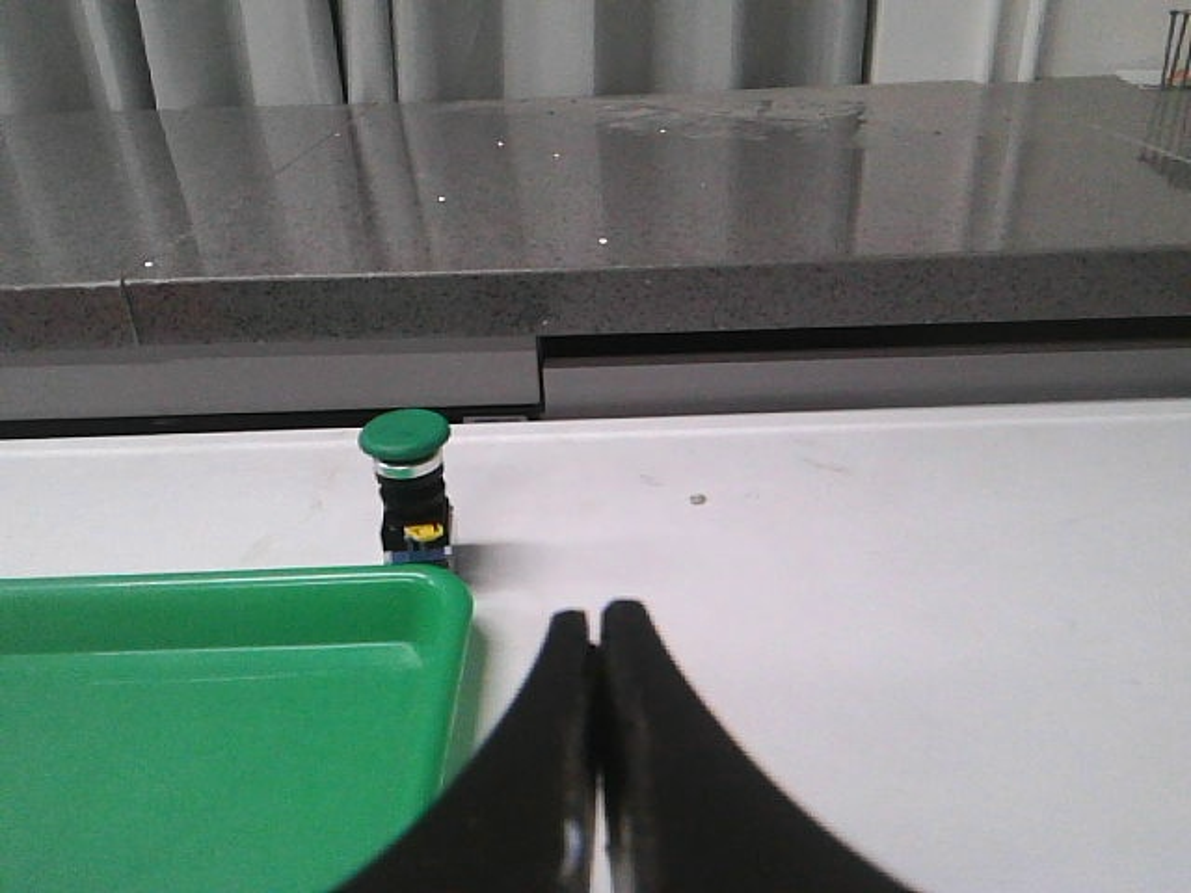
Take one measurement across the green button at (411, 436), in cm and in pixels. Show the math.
True span ~ 3.7 cm
Opposite edges: (360, 436), (447, 436)
Span in the image = 447 - 360 = 87 px
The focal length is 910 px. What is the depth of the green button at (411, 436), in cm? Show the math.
Depth = focal length * true span / span in the image = 910 * 3.7 / 87 = 38.7 cm
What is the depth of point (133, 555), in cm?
45.5
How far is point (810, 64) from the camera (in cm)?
110.5
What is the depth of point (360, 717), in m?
0.35
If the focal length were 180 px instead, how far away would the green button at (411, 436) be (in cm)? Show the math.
Depth = focal length * true span / span in the image = 180 * 3.7 / 87 = 7.7 cm
